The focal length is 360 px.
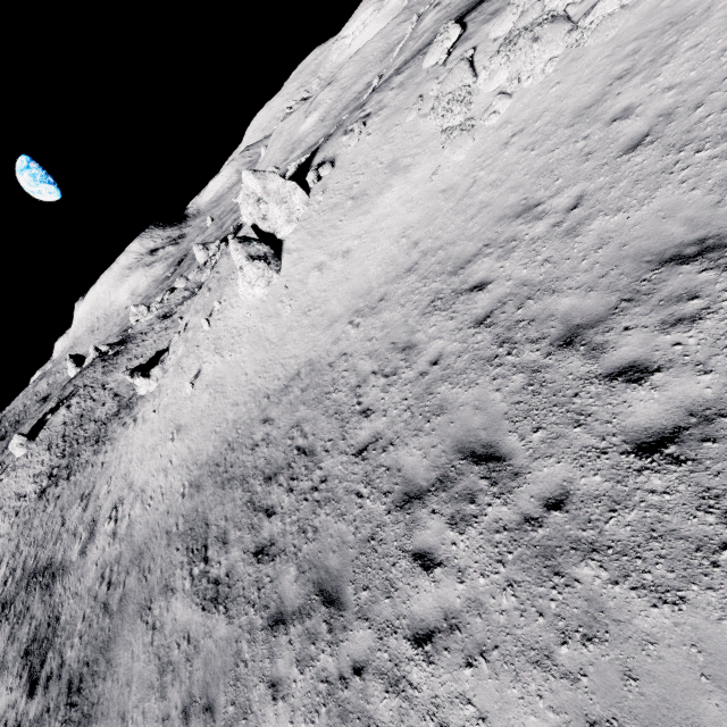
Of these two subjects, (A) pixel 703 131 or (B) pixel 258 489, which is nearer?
(A) pixel 703 131

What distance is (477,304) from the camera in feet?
27.0

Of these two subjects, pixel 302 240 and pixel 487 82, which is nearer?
pixel 487 82

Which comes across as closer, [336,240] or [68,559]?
[336,240]

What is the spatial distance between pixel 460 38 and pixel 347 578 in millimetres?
19563

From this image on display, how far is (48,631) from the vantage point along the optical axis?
1730cm

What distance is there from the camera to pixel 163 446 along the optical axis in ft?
63.2

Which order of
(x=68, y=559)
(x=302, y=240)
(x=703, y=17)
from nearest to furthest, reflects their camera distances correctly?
1. (x=703, y=17)
2. (x=302, y=240)
3. (x=68, y=559)

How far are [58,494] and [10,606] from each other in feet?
33.8

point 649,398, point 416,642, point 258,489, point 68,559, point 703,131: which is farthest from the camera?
point 68,559

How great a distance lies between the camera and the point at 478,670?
455 centimetres

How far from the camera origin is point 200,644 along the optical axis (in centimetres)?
940

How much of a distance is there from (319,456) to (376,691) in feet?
17.6

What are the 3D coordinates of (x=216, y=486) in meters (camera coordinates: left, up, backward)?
(5.51, -4.62, -13.62)

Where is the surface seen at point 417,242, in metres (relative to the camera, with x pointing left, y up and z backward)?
(-1.75, 3.93, -11.80)

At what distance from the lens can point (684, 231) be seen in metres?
5.32

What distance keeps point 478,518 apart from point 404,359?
452 cm

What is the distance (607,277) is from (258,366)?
13781 mm

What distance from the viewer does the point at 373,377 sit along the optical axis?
10031 mm

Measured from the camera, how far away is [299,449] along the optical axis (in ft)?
36.1

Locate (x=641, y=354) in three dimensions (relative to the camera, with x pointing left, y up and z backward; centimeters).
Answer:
(-379, 12, -496)

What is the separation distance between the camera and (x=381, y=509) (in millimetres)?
7383

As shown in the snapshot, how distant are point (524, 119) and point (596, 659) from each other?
1177 centimetres
